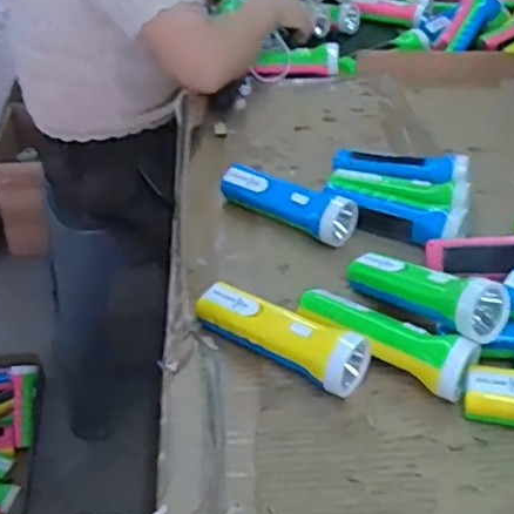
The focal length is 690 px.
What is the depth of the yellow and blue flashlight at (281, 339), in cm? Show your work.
Endpoints: (202, 293), (366, 374)
Actual size ≈ 16.4 cm
Size in pixels = √((366 - 202)² + (374 - 293)²) = 183 px
Distance = focal length · actual size / size in pixels = 690 · 16.4 / 183 = 61.8 cm
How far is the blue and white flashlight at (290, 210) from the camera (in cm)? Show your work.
Endpoints: (222, 176), (355, 229)
Actual size ≈ 16.3 cm
Size in pixels = √((355 - 222)² + (229 - 176)²) = 143 px
Distance = focal length · actual size / size in pixels = 690 · 16.3 / 143 = 78.7 cm
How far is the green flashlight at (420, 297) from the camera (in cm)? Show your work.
Endpoints: (353, 259), (506, 325)
Actual size ≈ 15.6 cm
Size in pixels = √((506 - 353)² + (325 - 259)²) = 167 px
Distance = focal length · actual size / size in pixels = 690 · 15.6 / 167 = 64.5 cm
